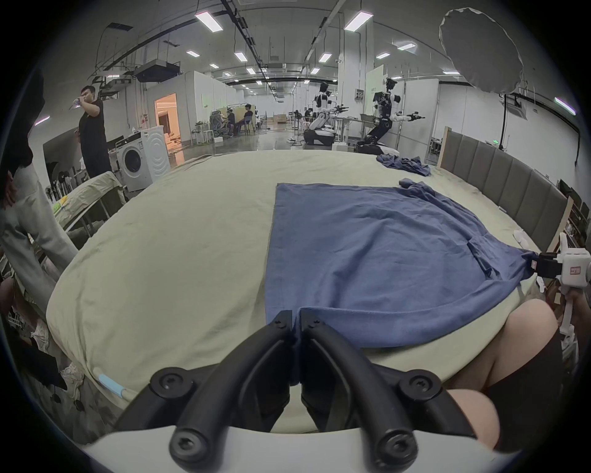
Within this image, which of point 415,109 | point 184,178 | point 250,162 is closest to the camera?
point 184,178

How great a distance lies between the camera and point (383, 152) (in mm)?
2278

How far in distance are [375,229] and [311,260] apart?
0.481ft

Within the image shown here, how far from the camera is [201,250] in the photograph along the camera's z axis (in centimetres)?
28.1

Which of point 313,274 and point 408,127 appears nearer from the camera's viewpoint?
point 313,274

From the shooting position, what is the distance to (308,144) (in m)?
3.79

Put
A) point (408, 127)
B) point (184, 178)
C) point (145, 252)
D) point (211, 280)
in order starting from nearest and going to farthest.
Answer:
point (211, 280) < point (145, 252) < point (184, 178) < point (408, 127)

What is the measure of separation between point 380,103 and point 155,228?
3.16 metres

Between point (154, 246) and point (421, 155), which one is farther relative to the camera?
point (421, 155)

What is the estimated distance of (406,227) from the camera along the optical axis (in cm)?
33.1

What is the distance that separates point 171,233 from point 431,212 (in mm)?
646

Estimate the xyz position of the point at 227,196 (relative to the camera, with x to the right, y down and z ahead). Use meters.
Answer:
(-0.192, -0.115, 0.459)

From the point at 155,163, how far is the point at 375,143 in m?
3.41

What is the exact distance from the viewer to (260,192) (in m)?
0.47

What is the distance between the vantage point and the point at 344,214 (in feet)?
1.23

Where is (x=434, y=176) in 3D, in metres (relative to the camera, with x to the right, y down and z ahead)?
(0.827, -0.362, 0.783)

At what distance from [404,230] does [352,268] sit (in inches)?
6.89

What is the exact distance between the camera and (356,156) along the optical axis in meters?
0.91

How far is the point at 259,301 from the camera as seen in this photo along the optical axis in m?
0.21

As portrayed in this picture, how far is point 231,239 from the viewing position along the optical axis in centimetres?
30.6

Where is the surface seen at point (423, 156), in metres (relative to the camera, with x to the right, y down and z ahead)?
(2.212, -1.408, 2.294)

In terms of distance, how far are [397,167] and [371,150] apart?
1912 millimetres

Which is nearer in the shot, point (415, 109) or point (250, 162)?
point (250, 162)
